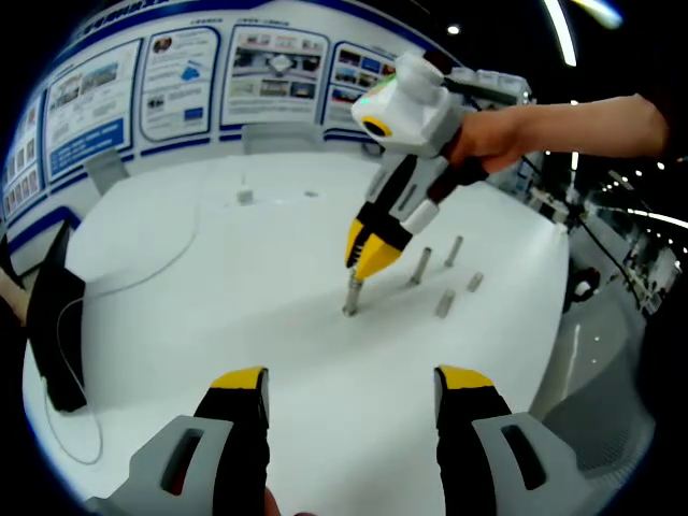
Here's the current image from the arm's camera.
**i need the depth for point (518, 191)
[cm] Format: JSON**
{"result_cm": 255.7}

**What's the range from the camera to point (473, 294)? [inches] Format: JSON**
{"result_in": 12.8}

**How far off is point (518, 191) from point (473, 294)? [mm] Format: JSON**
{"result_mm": 3403}

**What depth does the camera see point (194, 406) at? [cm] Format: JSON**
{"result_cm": 13.4}

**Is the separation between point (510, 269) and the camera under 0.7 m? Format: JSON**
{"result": true}

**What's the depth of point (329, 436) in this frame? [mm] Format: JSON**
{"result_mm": 145}

